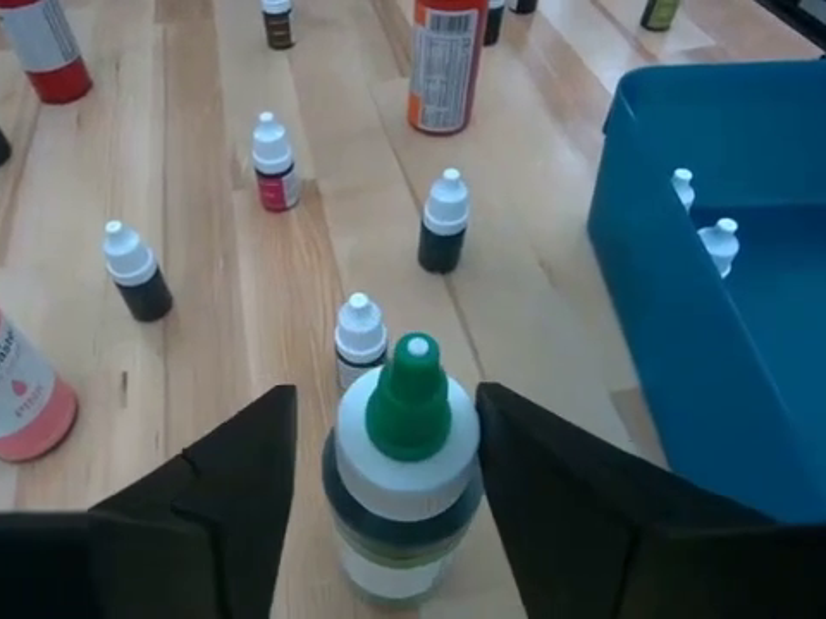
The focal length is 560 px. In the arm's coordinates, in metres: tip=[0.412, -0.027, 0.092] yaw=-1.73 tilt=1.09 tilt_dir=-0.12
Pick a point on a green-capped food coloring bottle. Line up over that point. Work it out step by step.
Green-capped food coloring bottle: pixel (401, 466)
Going straight down, the gripper lands at: (391, 412)
Error right in the picture ≈ 0.001 m
Error up in the picture ≈ -0.013 m
Picture right, in the arm's axes = (cos(yaw), sin(yaw)) = (cos(-1.73), sin(-1.73)) = (-0.159, -0.987)
Picture up, in the arm's axes = (-sin(yaw), cos(yaw)) = (0.987, -0.159)
Move = error right × picture right + error up × picture up = 0.001 × (-0.159, -0.987) + (-0.013) × (0.987, -0.159) = (-0.013, 0.001) m
New position = tip + move = (0.412, -0.027) + (-0.013, 0.001) = (0.399, -0.026) m
Distance to move = √((-0.013)² + 0.001²) = 0.013 m
Already lined up (within 0.02 m)? 0.013 < 0.02, so yes
